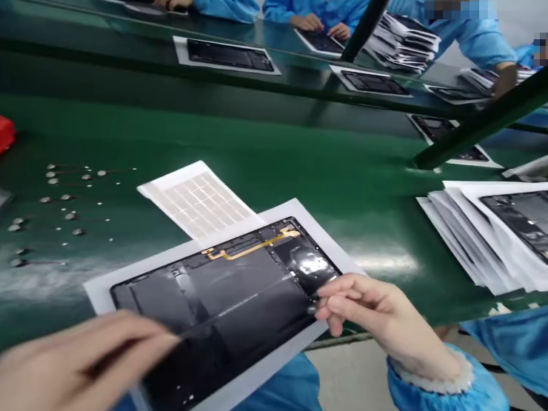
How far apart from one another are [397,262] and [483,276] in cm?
13.0

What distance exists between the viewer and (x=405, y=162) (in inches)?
19.81

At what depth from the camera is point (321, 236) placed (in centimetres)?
34.6

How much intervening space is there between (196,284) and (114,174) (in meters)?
0.231

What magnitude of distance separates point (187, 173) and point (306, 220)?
0.194 m

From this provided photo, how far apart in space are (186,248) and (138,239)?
0.192ft

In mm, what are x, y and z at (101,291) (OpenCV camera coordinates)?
(-177, 116, 259)

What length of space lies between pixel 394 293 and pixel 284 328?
5.36 inches

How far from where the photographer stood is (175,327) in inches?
10.16

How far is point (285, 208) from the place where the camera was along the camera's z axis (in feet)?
1.170

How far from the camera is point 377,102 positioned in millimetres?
655

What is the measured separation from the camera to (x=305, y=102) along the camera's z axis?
0.968 m

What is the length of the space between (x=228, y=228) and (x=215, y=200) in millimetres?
56

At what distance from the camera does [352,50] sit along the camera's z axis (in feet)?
2.444

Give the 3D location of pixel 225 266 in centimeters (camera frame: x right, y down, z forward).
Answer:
(-5.9, 10.0, 30.2)

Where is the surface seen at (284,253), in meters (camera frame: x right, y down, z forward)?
(0.015, 0.086, 0.325)

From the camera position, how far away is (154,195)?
0.302 meters

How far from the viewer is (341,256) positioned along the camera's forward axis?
341mm
